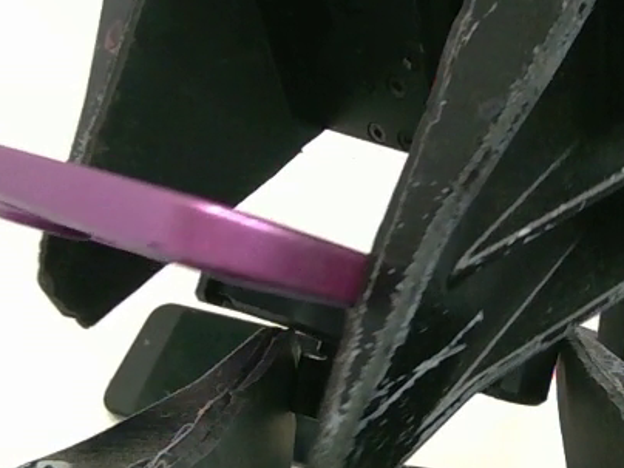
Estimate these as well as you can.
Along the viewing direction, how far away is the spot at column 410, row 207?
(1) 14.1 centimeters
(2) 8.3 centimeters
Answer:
(2)
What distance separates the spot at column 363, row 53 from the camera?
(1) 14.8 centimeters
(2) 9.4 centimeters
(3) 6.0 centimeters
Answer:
(1)
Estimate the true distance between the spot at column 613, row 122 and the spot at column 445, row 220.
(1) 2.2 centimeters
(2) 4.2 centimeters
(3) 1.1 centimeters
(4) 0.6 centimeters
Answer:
(2)
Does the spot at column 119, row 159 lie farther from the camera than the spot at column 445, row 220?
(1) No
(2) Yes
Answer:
(2)
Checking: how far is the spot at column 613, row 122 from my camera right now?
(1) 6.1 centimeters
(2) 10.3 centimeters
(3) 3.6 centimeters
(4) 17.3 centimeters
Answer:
(2)
